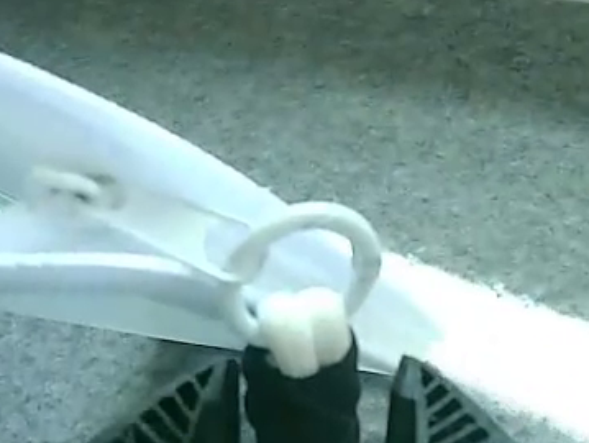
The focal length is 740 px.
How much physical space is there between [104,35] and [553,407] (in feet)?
1.272

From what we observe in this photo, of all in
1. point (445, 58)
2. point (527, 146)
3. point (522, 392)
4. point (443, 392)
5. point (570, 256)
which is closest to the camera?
point (443, 392)

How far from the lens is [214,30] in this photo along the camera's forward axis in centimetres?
49.1

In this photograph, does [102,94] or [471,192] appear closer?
[471,192]

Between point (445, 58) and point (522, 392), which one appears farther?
point (445, 58)

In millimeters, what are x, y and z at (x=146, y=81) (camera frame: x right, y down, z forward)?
(-92, -87, 461)

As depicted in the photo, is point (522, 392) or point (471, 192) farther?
point (471, 192)

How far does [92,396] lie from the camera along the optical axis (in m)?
0.297

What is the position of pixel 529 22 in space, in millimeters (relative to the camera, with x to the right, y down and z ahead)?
(138, -117, 439)

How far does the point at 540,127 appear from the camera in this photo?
37.1 cm

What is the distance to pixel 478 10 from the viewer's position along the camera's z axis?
0.456 metres

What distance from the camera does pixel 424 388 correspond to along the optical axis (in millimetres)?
119

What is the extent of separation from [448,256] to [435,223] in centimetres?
2.1

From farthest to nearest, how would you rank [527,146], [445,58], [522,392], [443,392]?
[445,58], [527,146], [522,392], [443,392]

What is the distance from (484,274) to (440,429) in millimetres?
211

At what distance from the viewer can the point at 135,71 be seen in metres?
0.471

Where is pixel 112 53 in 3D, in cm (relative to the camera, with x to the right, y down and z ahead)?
(-12.1, -11.1, 49.4)

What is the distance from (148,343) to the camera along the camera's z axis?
311mm

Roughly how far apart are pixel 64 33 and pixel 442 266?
341 mm

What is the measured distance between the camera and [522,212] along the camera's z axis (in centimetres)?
33.2

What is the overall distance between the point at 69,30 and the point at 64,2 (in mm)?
46

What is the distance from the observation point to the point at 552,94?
0.388 meters

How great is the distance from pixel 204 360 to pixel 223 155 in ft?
0.439
